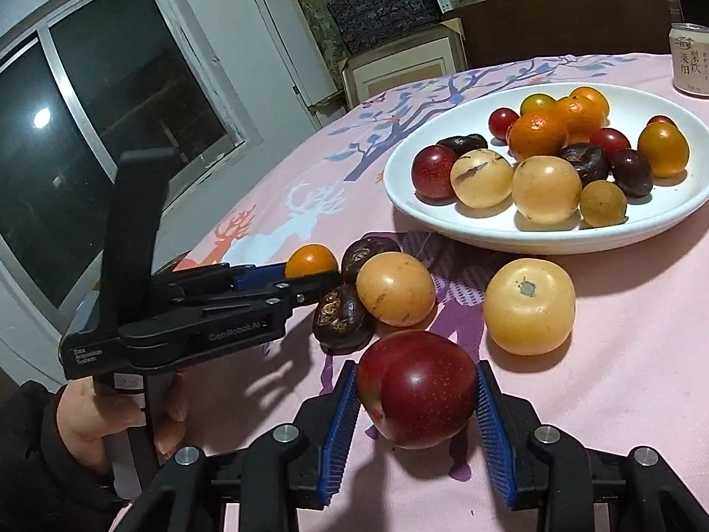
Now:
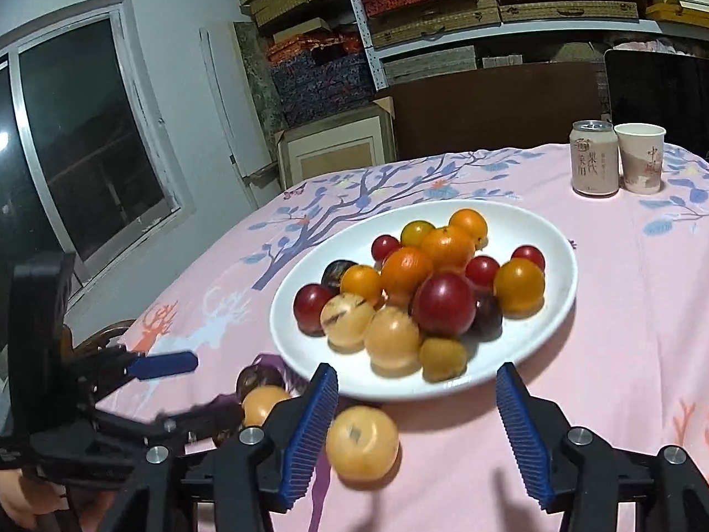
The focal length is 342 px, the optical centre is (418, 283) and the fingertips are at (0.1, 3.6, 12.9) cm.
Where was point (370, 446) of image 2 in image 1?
[549, 301]
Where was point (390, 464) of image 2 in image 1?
[569, 327]
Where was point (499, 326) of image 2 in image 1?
[650, 188]
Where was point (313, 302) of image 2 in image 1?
[437, 164]
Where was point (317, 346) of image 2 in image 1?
[442, 212]
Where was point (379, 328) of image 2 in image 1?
[530, 173]
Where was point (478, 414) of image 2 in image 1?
[643, 280]
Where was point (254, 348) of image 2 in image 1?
[357, 229]
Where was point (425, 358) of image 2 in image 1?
[588, 204]
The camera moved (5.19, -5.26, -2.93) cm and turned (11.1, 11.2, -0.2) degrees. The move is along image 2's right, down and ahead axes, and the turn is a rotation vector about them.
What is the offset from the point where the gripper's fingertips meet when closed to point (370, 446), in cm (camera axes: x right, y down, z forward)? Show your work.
Match in image 1: (549, 301)
Lens distortion: too large to triangulate
Depth by eye ≈ 16.3 cm
Right of the camera ≈ -2.5 cm
Down from the camera ≈ 8.5 cm
From the fingertips = (right, down, depth) − fingertips = (-2.5, 8.5, 16.3) − (0.1, 3.6, 12.9) = (-2.6, 4.9, 3.4) cm
Between the fingers? no
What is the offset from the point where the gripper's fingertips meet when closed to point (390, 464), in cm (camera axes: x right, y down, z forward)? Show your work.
Match in image 1: (569, 327)
Lens distortion: too large to triangulate
Depth by eye ≈ 16.5 cm
Right of the camera ≈ -1.5 cm
Down from the camera ≈ 9.7 cm
From the fingertips = (right, down, depth) − fingertips = (-1.5, 9.7, 16.5) − (0.1, 3.6, 12.9) = (-1.6, 6.1, 3.6) cm
Between the fingers? no
